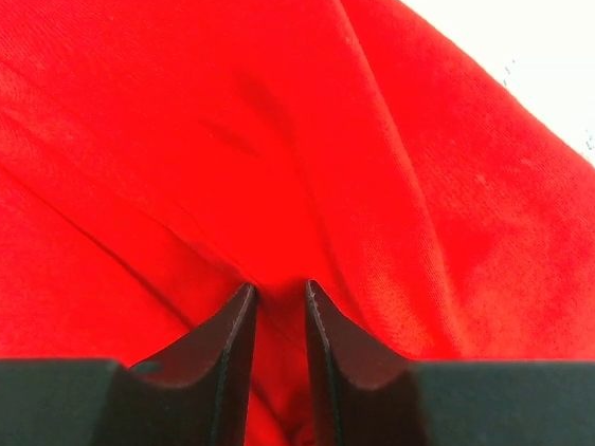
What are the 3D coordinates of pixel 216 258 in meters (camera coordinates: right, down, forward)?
(-0.028, 0.012, 0.142)

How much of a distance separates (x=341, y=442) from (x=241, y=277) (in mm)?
87

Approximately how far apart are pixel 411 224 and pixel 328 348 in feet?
0.213

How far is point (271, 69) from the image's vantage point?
0.125 m

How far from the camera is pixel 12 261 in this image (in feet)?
0.456

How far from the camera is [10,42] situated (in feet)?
0.397

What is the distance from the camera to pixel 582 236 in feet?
0.476

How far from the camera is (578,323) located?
0.155 meters

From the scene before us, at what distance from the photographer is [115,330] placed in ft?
0.486

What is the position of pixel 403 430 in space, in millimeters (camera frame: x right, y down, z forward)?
(10, 20, 40)

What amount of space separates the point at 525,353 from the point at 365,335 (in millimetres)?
98

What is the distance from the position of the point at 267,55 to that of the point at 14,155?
0.281ft

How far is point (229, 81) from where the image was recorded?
128 mm

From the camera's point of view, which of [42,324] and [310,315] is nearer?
[310,315]

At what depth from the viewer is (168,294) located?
5.69 inches

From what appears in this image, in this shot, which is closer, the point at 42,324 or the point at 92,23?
the point at 92,23

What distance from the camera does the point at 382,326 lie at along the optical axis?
0.146 meters

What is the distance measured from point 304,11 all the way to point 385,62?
0.029 meters

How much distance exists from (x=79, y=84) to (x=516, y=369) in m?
0.137

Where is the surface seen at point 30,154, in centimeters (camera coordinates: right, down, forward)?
(-8.5, -2.2, 12.8)
